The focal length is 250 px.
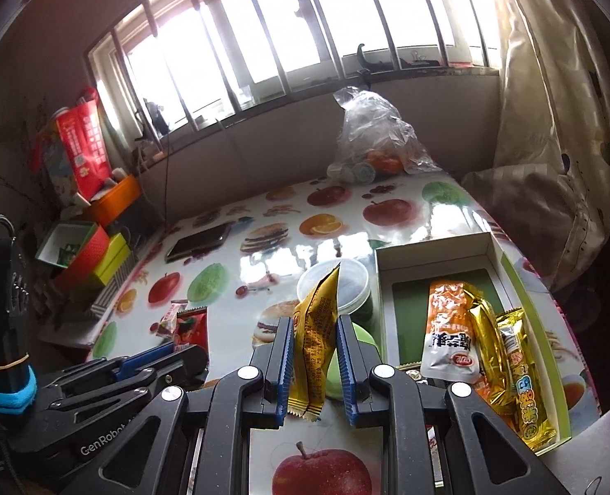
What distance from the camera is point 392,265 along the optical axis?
0.946 feet

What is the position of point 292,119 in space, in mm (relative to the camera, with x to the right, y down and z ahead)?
(-33, -317, 574)

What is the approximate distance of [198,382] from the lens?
0.143 metres

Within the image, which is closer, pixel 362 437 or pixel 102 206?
pixel 362 437

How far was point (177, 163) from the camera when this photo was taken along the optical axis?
25.53 inches

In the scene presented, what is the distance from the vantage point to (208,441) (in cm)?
4.6

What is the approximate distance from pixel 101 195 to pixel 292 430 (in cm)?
73.5

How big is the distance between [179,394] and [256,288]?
0.960 feet

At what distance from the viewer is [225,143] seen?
619mm

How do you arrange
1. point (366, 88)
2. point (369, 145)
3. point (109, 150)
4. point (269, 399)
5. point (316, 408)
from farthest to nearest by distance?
point (109, 150), point (366, 88), point (369, 145), point (316, 408), point (269, 399)

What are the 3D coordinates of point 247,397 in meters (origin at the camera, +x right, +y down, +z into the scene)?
(-0.019, 0.048, 0.070)

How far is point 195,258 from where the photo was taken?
0.491m

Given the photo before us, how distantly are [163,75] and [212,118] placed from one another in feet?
0.802

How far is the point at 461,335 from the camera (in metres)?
0.183

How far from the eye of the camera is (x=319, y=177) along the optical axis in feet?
2.028

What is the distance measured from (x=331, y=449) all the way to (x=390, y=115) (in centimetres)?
49.2

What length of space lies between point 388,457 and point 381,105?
1.610 ft

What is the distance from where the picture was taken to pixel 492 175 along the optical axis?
0.492 metres

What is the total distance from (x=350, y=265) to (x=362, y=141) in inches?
12.58

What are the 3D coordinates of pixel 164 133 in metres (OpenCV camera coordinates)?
(-0.426, -0.349, 0.629)

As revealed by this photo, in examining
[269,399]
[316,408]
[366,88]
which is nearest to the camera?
[269,399]

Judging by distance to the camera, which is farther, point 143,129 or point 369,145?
point 143,129

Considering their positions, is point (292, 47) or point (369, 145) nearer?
point (369, 145)
